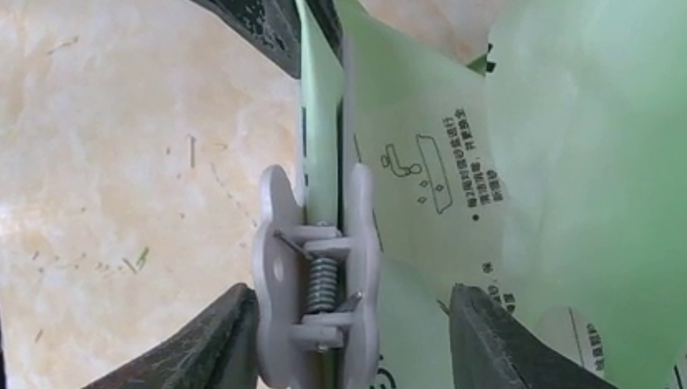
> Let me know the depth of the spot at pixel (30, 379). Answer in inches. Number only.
16
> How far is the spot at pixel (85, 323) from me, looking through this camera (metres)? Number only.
0.39
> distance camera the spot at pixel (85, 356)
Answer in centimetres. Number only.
39
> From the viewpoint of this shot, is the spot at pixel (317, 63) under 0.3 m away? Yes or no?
yes
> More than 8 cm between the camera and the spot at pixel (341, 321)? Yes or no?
yes
